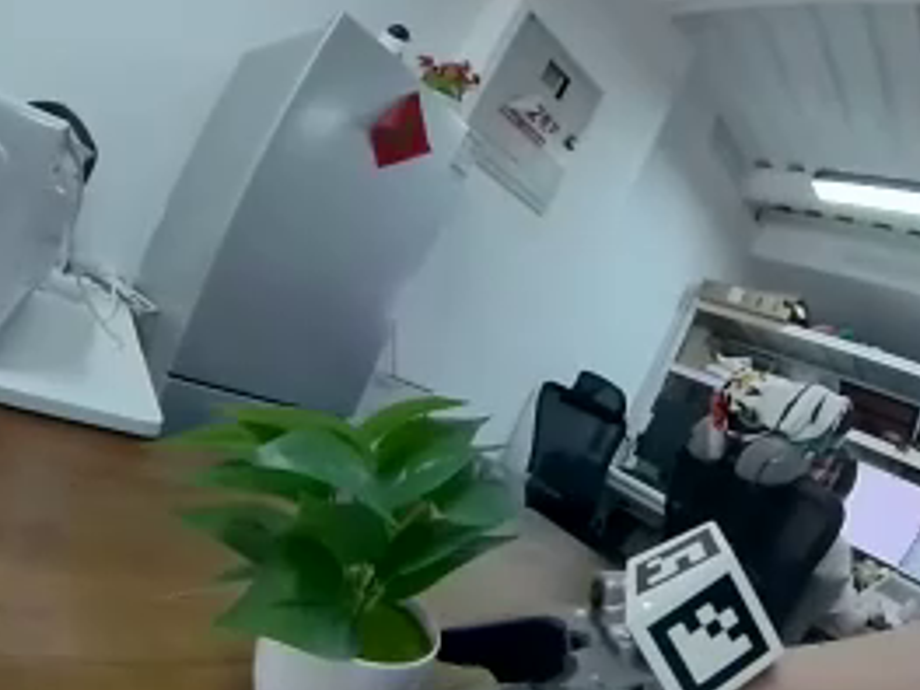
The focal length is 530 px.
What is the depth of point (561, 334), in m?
2.28
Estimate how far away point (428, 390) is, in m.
1.88
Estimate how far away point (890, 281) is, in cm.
281.7
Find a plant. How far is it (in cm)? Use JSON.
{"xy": [341, 534], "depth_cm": 23.0}
